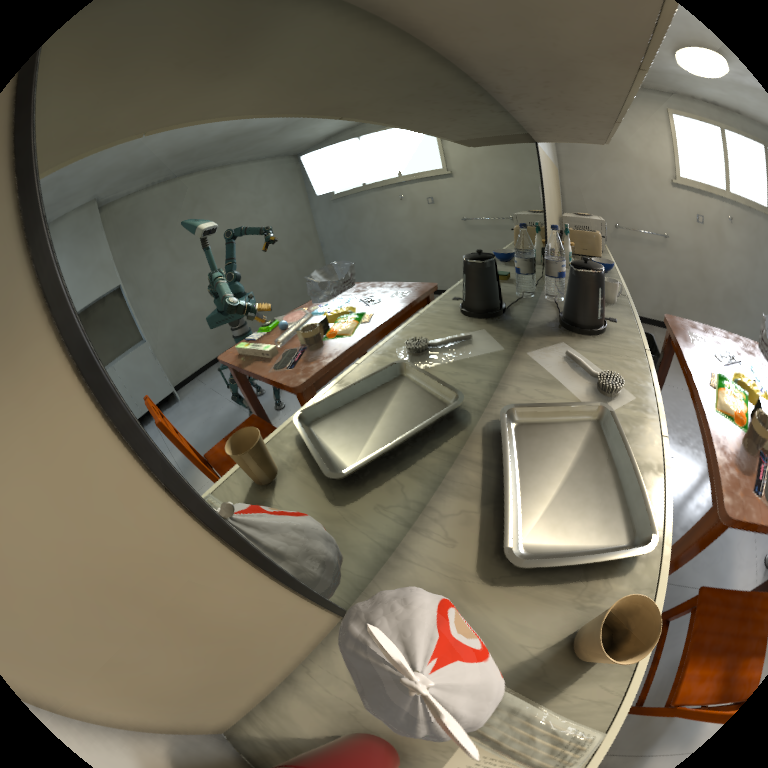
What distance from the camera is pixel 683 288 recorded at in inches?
68.89

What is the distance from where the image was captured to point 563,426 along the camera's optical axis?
52.2 cm

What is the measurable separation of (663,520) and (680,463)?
150.0cm

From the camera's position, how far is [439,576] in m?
0.353

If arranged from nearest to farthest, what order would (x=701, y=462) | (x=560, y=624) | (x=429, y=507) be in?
(x=560, y=624), (x=429, y=507), (x=701, y=462)

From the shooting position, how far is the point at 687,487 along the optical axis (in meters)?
0.898

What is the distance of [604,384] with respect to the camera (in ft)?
1.778

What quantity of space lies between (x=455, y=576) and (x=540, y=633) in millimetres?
156

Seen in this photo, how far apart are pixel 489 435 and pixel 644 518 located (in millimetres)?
349

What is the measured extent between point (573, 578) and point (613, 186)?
10.839 feet

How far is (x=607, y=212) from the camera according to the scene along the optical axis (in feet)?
6.356

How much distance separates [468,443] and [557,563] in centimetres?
29.8

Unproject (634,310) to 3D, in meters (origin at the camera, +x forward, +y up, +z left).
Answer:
(0.857, 0.304, -1.035)

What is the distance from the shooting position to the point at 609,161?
1595 millimetres

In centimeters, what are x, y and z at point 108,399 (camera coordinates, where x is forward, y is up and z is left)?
(9.4, -0.7, 13.2)

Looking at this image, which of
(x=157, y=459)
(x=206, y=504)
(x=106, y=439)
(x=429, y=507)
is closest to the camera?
(x=106, y=439)

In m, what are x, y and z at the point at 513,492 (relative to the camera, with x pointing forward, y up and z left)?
(0.417, -0.176, -0.210)

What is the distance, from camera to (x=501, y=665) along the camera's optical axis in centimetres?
22.1

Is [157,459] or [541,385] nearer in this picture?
[157,459]

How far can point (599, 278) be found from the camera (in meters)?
0.682

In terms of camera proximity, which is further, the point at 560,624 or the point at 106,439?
the point at 560,624

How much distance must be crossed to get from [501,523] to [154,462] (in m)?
0.456
